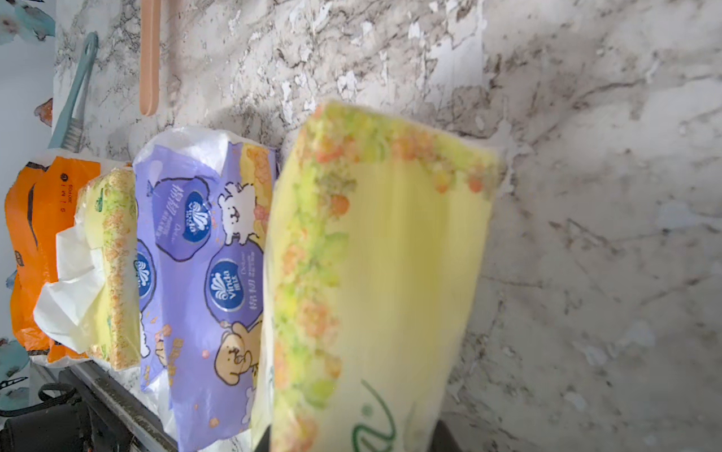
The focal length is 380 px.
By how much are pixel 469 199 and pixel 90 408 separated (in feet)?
1.436

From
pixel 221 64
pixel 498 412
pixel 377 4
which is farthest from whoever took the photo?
pixel 221 64

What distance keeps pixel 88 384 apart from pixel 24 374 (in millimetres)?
300

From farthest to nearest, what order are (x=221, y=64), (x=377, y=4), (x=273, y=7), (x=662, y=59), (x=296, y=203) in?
(x=221, y=64) → (x=273, y=7) → (x=377, y=4) → (x=662, y=59) → (x=296, y=203)

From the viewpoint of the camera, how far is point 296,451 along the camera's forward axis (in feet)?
0.211

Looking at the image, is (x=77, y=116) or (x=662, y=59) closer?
(x=662, y=59)

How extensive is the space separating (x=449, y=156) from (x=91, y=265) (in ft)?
0.846

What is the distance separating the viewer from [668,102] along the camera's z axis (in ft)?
0.354

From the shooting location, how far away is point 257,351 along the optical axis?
17.8 cm

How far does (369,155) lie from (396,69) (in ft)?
0.353

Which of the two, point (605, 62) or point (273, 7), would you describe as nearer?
point (605, 62)

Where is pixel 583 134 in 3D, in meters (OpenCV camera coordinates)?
(0.068, -0.026, 0.120)

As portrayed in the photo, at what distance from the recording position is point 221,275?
0.174 meters

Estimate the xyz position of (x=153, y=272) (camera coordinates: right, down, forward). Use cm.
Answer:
(-10.2, 2.1, 18.1)

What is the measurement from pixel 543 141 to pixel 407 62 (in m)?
0.064

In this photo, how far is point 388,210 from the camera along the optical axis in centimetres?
6.8

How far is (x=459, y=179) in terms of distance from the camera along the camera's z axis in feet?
0.236

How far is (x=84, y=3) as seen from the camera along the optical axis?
0.450m

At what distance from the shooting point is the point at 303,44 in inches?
7.89

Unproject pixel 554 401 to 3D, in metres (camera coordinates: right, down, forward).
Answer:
(0.061, 0.052, 0.123)

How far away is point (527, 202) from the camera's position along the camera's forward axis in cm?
13.0

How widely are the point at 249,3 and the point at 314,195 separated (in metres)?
0.215

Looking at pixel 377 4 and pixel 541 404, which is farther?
pixel 377 4
